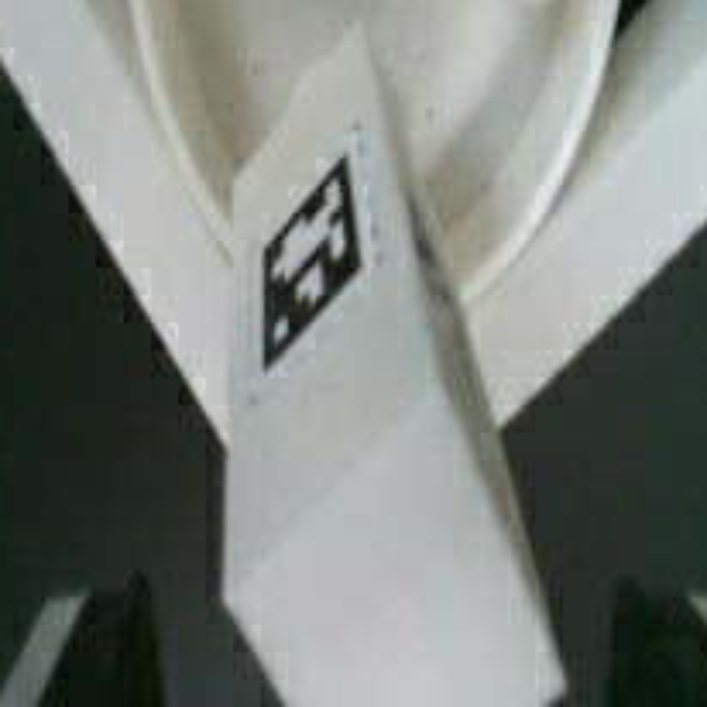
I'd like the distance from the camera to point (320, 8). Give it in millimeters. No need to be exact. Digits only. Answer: 135
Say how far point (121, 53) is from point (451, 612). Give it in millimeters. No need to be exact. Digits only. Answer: 96
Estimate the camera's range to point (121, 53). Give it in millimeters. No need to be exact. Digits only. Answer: 119
